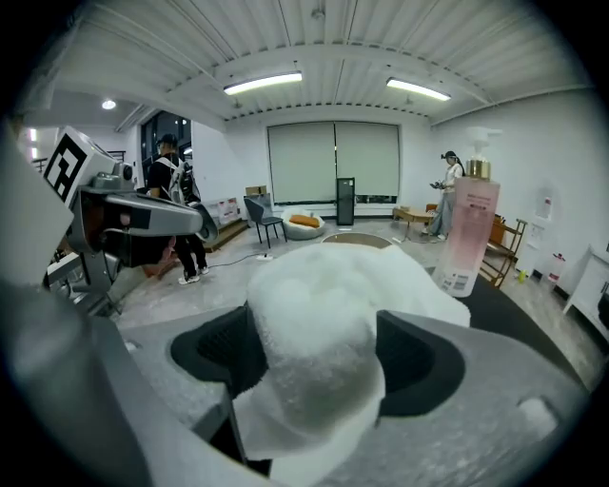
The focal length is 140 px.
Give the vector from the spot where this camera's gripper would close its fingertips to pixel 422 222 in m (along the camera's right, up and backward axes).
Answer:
(2.051, 0.347, -2.039)

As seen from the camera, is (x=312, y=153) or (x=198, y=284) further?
(x=312, y=153)

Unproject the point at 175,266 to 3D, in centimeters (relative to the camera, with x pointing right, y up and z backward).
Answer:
(-207.1, -44.2, -178.6)

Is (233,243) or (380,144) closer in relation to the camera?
(233,243)

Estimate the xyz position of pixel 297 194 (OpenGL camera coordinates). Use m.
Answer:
(-0.277, 1.241, -3.935)

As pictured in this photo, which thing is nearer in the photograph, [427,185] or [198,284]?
[198,284]

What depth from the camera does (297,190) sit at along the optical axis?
3900mm

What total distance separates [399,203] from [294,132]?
3.51 m

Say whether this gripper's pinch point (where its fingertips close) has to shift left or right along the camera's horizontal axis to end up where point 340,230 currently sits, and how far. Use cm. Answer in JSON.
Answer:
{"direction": "right", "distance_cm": 70.1}

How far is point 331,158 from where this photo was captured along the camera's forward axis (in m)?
3.53

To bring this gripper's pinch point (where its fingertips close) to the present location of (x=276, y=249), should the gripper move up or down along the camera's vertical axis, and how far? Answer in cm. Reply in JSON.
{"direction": "down", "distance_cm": 11.9}

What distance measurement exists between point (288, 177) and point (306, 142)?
106.3 centimetres

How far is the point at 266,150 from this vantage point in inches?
134.74

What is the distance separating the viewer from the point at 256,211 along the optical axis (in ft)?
6.63

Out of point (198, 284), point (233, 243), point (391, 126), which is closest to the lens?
point (198, 284)

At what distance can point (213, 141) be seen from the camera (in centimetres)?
323.3

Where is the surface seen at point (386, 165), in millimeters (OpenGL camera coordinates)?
(2191, 2035, -3436)

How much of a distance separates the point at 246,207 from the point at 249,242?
724 mm

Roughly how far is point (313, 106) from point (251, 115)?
5.341ft

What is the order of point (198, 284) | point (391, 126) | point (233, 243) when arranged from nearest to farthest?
point (198, 284) → point (233, 243) → point (391, 126)

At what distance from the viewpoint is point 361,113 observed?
9.344 ft

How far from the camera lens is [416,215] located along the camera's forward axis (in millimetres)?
2171

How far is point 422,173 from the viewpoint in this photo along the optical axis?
3206 mm

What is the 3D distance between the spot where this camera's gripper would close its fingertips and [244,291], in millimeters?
1454

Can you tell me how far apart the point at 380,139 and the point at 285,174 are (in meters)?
2.76

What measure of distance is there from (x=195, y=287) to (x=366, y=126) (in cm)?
489.2

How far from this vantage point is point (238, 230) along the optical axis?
3137mm
